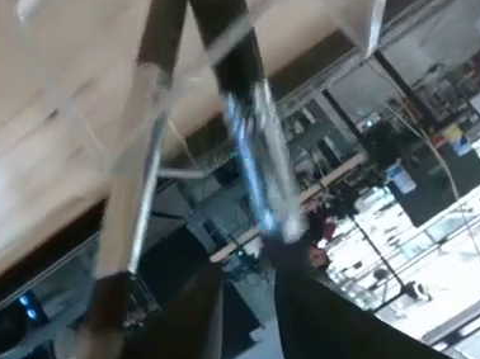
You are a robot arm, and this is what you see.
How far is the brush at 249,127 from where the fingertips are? 4.1 cm
